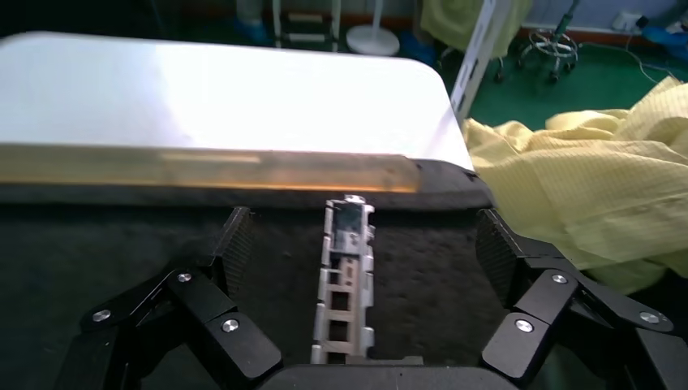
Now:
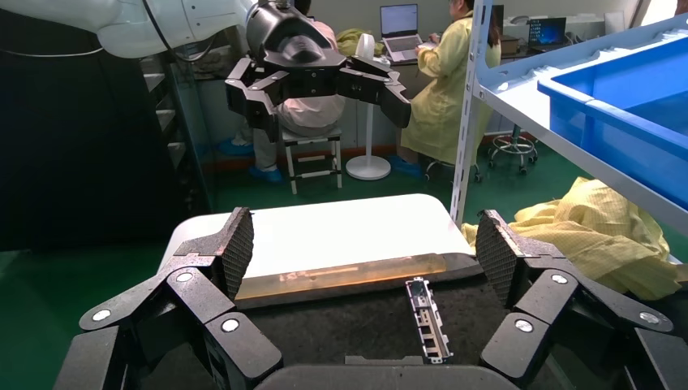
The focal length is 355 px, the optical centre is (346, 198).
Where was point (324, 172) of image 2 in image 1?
[317, 37]
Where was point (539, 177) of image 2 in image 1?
[570, 89]
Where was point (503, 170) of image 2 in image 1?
[530, 74]
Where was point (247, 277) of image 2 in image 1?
[48, 143]
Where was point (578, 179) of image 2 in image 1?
[667, 81]
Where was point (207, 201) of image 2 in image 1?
hidden
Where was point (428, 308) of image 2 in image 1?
[359, 258]
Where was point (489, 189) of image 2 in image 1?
[509, 92]
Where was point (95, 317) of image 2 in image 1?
on the gripper
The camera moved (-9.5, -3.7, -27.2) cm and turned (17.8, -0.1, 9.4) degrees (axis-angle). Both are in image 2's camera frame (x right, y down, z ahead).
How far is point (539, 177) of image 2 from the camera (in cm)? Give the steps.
Match in image 1: (570, 89)
Lens distortion: small
With the camera's turn undone = (570, 89) rotated by (-17.8, 0.1, -9.4) degrees = (547, 169)
Disparity in x = 547 - 539 = 8 px, too small to triangulate
Estimated depth: about 254.0 cm
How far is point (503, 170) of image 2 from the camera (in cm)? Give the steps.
Match in image 1: (530, 74)
Lens distortion: small
With the camera's turn undone = (530, 74) rotated by (-17.8, 0.1, -9.4) degrees = (506, 162)
Disparity in y = 162 - 170 = -8 px, too small to triangulate
Estimated depth: about 263.7 cm
